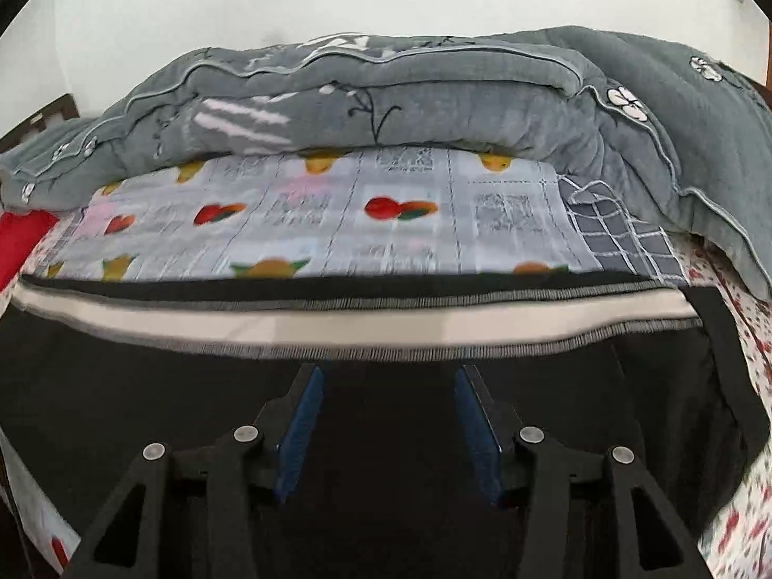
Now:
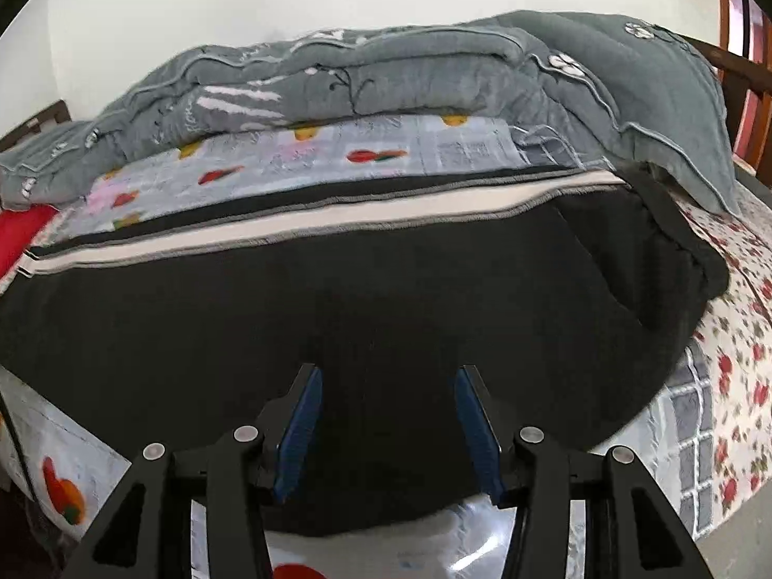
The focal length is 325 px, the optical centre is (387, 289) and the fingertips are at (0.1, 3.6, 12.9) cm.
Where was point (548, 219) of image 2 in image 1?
[601, 362]
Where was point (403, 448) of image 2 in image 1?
out of view
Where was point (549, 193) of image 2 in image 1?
[611, 326]
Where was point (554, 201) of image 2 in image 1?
[615, 339]
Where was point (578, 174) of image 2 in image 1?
[645, 292]
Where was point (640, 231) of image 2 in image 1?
[699, 396]
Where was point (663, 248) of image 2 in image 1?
[717, 419]
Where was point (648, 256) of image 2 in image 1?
[699, 427]
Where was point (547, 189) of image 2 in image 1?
[608, 317]
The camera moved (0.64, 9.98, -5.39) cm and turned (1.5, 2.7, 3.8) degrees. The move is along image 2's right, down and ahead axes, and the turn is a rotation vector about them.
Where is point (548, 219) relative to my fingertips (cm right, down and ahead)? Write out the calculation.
Match in image 1: (601, 362)
Lens distortion: too large to triangulate
Estimated depth ≈ 22.6 cm
Right of the camera ≈ 12.4 cm
Down from the camera ≈ -5.5 cm
From the fingertips = (right, down, depth) − fingertips = (12.4, -5.5, 22.6) − (0.1, 3.6, 12.9) = (12.3, -9.1, 9.7) cm
Between the fingers? no
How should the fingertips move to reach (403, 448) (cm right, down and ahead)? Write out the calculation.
Match in image 1: out of view, so can't triangulate
Estimated depth ≈ 14.1 cm
Right of the camera ≈ 0.7 cm
Down from the camera ≈ 7.5 cm
From the fingertips = (right, down, depth) − fingertips = (0.7, 7.5, 14.1) − (0.1, 3.6, 12.9) = (0.6, 3.9, 1.2) cm
Between the fingers? no
